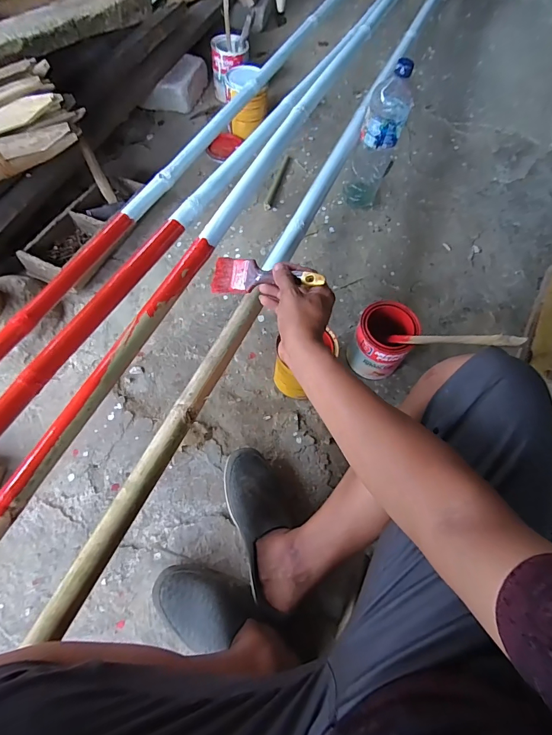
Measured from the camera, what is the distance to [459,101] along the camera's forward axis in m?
1.15

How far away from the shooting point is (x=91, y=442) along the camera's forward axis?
70.9cm

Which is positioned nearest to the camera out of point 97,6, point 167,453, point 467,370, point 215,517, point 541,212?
point 467,370

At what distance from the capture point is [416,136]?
1076mm

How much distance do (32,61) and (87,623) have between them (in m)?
0.95

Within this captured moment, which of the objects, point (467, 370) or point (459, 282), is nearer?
point (467, 370)

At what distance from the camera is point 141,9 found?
0.83 metres

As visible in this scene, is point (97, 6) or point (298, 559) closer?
point (298, 559)

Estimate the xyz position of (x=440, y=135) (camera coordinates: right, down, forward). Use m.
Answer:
(0.465, -0.656, 1.084)

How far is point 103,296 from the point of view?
0.60 meters

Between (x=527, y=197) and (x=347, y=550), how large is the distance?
3.292ft

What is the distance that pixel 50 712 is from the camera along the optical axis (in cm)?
29.7

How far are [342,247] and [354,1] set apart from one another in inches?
39.49

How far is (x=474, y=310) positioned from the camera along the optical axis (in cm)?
85.4

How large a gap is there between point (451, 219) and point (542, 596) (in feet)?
3.05

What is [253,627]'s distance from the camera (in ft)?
1.76

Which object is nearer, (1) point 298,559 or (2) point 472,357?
(2) point 472,357

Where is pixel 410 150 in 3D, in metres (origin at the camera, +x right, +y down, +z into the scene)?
(0.370, -0.598, 1.057)

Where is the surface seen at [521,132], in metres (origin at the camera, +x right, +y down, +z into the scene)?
(0.707, -0.676, 1.104)

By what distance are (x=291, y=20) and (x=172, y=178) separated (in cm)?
111.9

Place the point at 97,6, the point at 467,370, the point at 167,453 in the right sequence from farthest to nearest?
the point at 97,6, the point at 167,453, the point at 467,370

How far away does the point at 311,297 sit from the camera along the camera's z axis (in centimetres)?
47.2

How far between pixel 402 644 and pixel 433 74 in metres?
1.47
